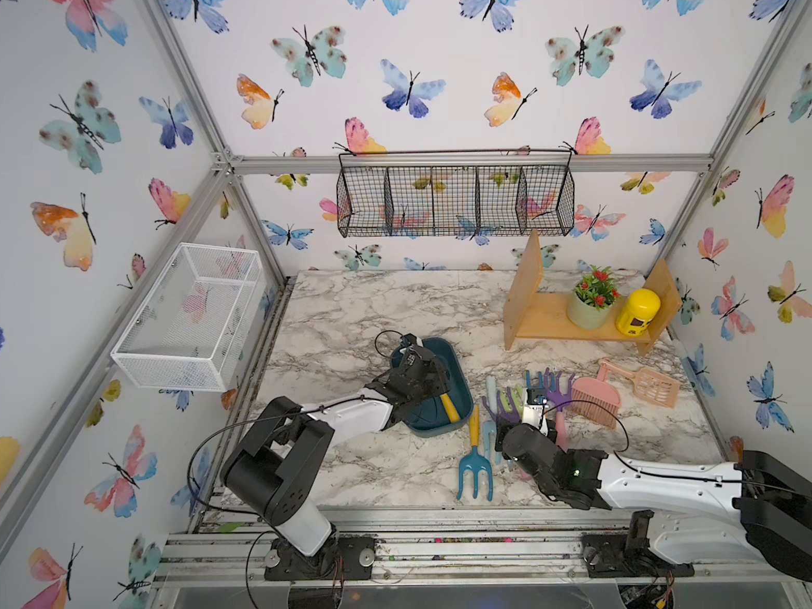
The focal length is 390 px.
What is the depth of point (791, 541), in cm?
41.3
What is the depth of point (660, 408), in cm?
95.0
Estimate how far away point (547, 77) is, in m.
0.837
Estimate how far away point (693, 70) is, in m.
0.819
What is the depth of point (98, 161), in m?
0.652
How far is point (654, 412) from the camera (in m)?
0.950
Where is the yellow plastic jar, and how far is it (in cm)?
(643, 305), 92.3 cm
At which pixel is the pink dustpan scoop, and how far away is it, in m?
(664, 390), 0.982 m
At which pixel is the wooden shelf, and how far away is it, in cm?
(529, 314), 104.7 cm
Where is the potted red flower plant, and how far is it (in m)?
(593, 297), 0.921 m
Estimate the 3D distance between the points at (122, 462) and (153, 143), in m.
0.604
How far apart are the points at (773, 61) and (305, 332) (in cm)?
122.7
